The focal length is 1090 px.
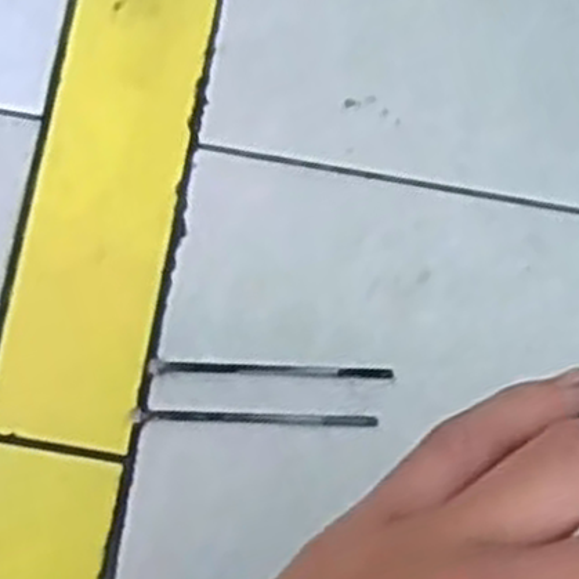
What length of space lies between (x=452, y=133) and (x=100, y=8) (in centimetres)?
19.8

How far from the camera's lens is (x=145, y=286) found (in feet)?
1.829

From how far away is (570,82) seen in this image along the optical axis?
568mm

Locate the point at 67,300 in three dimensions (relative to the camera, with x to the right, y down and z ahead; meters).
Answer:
(-0.113, 0.005, 0.558)

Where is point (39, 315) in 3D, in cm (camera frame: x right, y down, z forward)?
(-12.6, 1.3, 55.7)

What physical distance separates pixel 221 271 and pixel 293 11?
144mm

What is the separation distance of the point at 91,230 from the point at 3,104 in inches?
3.19

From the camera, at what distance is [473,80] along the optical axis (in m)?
0.567

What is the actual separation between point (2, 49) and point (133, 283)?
5.63 inches

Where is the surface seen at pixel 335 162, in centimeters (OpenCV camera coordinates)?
(2.4, -6.6, 56.5)

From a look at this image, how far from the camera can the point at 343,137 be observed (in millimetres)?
567

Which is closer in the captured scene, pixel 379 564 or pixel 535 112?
pixel 379 564

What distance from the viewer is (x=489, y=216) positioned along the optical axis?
21.93 inches

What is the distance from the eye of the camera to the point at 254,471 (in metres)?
0.539

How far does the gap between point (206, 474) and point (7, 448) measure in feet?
0.327

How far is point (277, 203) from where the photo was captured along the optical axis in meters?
0.563

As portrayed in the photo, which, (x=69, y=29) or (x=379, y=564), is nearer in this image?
(x=379, y=564)

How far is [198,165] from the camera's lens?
564 mm

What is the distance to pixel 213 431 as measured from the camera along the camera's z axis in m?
0.544

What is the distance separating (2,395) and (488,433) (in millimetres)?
362
